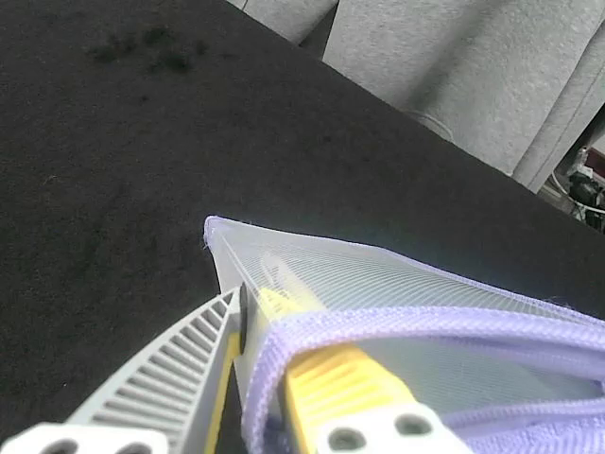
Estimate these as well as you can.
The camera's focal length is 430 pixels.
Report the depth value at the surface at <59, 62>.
Close to 14.0 in.
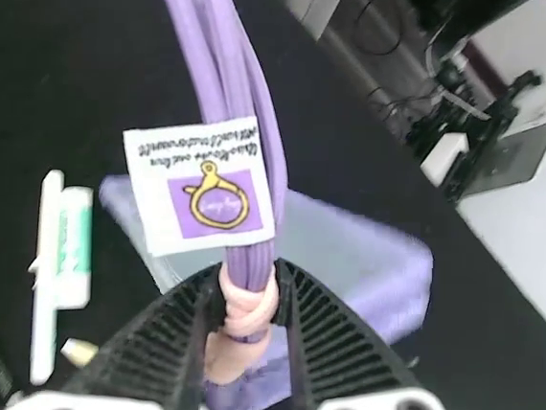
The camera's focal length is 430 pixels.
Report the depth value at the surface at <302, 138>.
Close to 16.0 in.
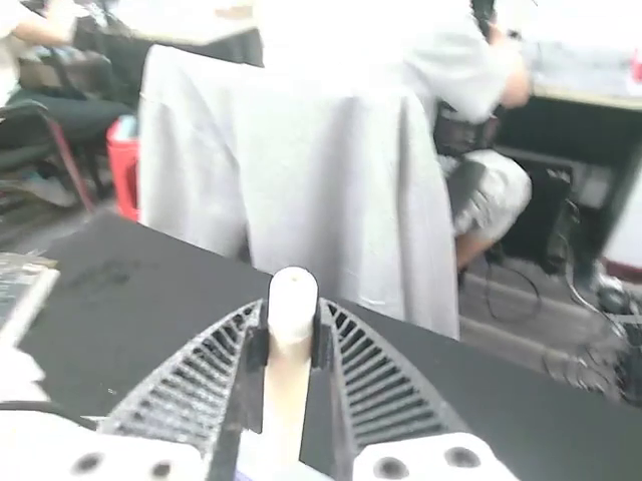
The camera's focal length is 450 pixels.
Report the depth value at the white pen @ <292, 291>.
Close to 5.0 in.
